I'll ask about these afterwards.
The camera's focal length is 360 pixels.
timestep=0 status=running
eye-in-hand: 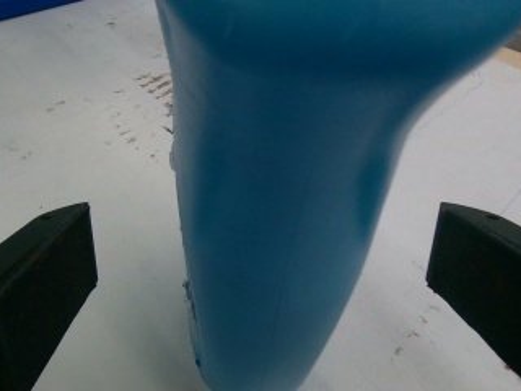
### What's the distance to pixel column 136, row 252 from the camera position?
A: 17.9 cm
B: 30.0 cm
A

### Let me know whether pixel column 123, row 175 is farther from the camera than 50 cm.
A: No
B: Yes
A

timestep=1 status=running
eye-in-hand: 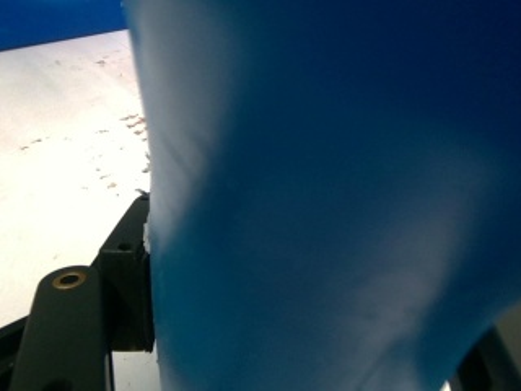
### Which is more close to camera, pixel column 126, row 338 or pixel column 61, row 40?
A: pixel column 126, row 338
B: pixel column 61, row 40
A

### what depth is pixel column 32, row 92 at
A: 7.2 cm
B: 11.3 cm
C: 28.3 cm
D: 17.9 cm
C

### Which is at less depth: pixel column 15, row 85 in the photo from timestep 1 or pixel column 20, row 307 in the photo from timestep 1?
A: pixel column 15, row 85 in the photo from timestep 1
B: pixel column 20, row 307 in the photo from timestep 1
B

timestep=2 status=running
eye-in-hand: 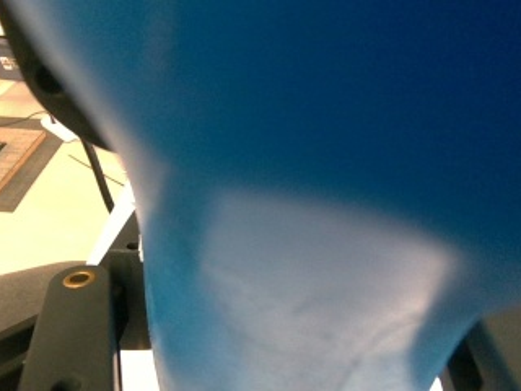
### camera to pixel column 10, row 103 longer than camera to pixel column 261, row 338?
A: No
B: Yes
B

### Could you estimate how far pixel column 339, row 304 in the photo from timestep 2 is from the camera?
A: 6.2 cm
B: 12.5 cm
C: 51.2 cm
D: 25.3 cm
A

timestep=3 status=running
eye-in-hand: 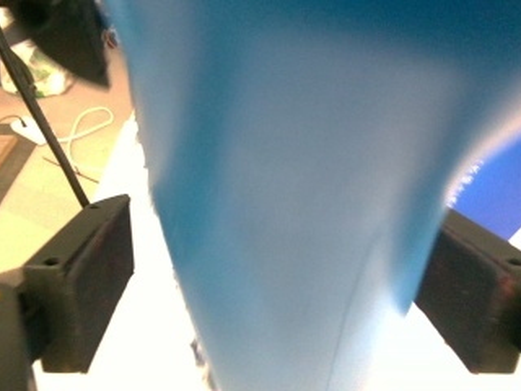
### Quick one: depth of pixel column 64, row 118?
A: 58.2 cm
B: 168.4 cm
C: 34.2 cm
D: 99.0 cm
B

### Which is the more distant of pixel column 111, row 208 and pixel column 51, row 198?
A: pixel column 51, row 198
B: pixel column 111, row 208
A

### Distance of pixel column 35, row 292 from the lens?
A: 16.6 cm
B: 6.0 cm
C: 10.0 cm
B

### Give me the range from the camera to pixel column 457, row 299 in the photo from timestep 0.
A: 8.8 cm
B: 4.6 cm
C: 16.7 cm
A

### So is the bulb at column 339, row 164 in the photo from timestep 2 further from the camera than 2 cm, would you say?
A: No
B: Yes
B

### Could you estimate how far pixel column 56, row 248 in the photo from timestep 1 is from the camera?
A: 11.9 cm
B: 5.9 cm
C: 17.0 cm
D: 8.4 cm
C

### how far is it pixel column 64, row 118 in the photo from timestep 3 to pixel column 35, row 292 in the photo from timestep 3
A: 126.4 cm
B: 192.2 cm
B

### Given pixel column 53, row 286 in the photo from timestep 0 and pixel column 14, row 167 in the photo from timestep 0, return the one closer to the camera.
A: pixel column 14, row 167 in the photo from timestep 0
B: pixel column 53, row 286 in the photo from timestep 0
B

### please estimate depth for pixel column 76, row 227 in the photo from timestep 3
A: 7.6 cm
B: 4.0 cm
A

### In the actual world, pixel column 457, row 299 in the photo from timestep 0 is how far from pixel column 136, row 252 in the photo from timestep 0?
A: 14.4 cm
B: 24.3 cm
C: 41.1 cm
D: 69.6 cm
A

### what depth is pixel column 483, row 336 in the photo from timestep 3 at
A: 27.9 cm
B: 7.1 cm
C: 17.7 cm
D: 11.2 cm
B

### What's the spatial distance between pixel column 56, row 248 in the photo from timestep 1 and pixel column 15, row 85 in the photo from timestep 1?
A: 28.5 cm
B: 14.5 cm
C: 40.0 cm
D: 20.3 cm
D

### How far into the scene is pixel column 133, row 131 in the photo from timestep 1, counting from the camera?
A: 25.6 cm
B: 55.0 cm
A

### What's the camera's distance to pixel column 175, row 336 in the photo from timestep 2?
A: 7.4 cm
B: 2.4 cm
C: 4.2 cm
A

